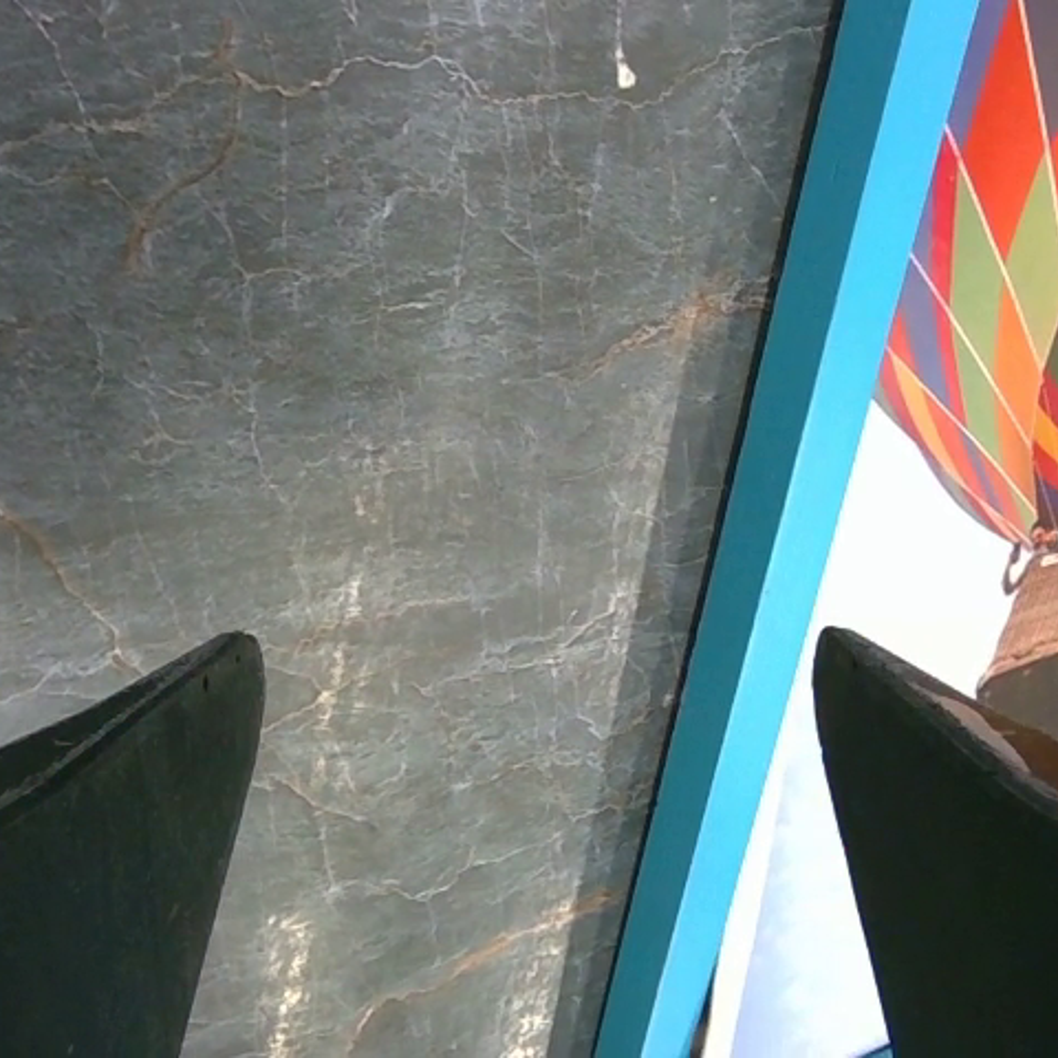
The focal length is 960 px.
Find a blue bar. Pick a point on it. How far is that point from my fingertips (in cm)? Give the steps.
Where the fingertips would meet: at (534, 650), depth ≈ 14.9 cm
Blue bar: at (898, 56), depth ≈ 20.3 cm
Forward = object depth - fingertip depth = 20.3 - 14.9 = 5.4 cm
Right of the fingertips ≈ 7.7 cm
Down from the fingertips ≈ -12.1 cm
Distance = sqrt(forward^2 + right^2 + down^2) = sqrt(5.4^2 + 7.7^2 + (-12.1)^2) = 15.3 cm
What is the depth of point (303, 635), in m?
0.20
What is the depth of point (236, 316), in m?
0.18
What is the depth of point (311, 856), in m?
0.22
